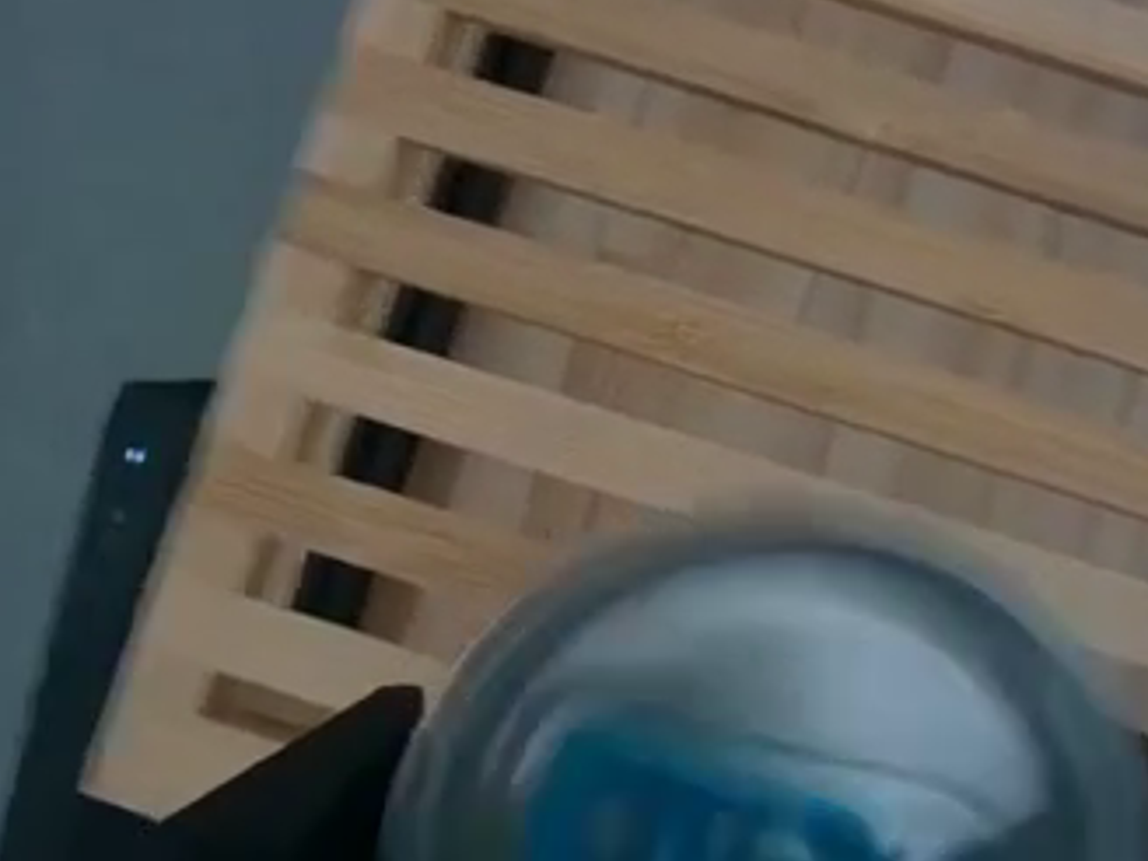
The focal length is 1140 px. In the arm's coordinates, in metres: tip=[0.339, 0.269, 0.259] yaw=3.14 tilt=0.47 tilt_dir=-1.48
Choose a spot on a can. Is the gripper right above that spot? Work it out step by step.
Can: pixel (771, 831)
Where the gripper would land: (749, 754)
Error right in the picture ≈ 0.000 m
Error up in the picture ≈ -0.004 m
Picture right, in the arm's axes = (cos(yaw), sin(yaw)) = (cos(3.14), sin(3.14)) = (-1.000, 0.002)
Picture up, in the arm's axes = (-sin(yaw), cos(yaw)) = (-0.002, -1.000)
Move = error right × picture right + error up × picture up = 0.000 × (-1.000, 0.002) + (-0.004) × (-0.002, -1.000) = (0.000, 0.004) m
New position = tip + move = (0.339, 0.269) + (0.000, 0.004) = (0.339, 0.273) m
Length of the move = √(0.000² + 0.004²) = 0.004 m
Lined up (within 0.02 m)? 0.004 < 0.02, so yes
